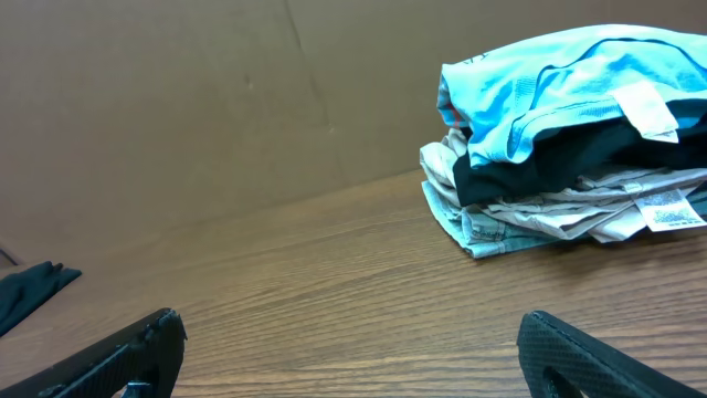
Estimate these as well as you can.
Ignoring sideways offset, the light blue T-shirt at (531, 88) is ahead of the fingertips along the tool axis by 10.1 inches.
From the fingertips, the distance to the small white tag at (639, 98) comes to 12.5 inches.
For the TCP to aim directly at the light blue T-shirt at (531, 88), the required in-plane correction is 6.3 inches to the right and 1.1 inches up.
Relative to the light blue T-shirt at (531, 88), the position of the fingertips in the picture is lower.
